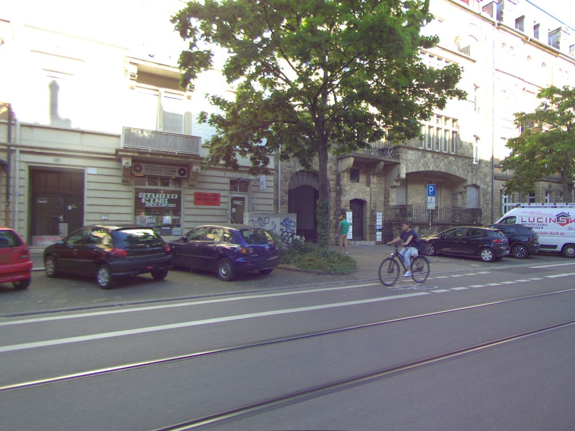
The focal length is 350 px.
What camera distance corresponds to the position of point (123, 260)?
8.40 meters

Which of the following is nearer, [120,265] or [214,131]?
[120,265]

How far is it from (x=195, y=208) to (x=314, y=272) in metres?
8.25

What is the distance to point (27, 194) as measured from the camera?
1478cm

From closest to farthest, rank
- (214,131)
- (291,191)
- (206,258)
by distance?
(206,258)
(214,131)
(291,191)

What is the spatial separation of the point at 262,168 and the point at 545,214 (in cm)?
1444

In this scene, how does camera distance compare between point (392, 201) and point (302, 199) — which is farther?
point (302, 199)

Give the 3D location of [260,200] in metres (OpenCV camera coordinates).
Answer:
(-1.37, -0.74, 18.24)

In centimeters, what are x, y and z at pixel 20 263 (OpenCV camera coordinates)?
(-581, 100, 816)

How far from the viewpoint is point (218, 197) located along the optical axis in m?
17.3

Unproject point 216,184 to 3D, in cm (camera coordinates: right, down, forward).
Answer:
(-337, -144, 1722)

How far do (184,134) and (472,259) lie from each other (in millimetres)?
13088

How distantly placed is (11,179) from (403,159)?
18.7 metres

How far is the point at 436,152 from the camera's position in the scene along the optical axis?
22.4m

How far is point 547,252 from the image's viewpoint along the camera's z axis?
17071mm

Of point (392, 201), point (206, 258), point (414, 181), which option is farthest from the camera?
point (414, 181)

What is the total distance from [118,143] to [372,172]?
13501 mm

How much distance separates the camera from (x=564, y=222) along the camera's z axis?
16.7 meters

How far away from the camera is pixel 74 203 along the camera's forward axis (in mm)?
15908

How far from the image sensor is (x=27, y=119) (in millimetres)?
14096

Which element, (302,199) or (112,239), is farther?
(302,199)

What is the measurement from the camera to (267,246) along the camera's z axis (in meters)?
9.91

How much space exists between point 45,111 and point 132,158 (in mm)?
3376
